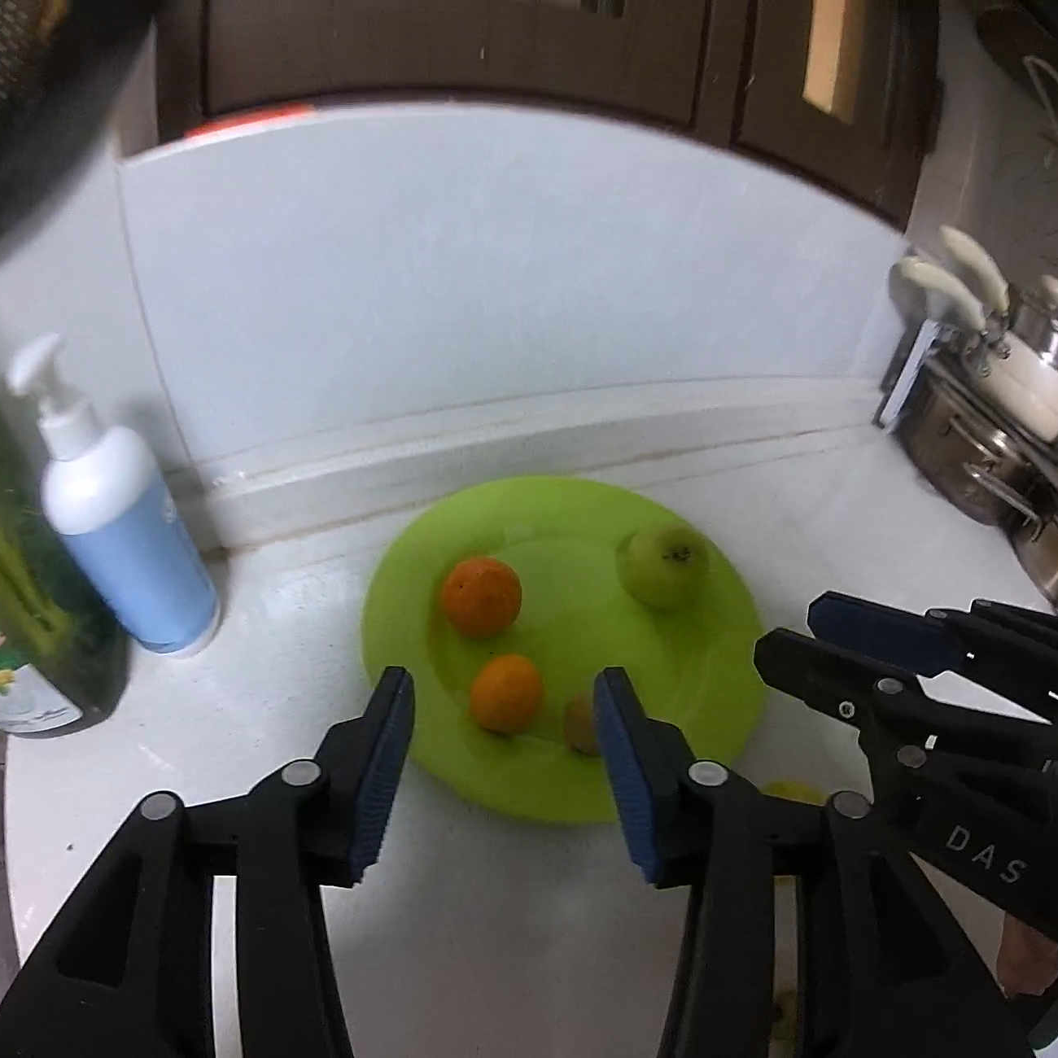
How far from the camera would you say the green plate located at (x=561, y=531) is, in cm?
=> 31 centimeters
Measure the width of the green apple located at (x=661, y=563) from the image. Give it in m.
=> 0.05 meters
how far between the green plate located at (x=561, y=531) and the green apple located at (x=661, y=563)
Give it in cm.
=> 8 centimeters
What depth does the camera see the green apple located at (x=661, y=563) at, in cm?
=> 25 centimeters
